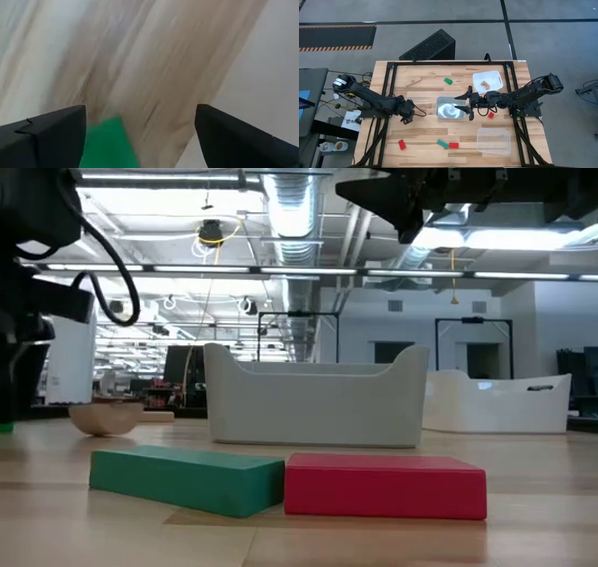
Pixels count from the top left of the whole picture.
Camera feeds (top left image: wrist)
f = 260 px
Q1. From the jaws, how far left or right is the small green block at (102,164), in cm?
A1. 1.7 left

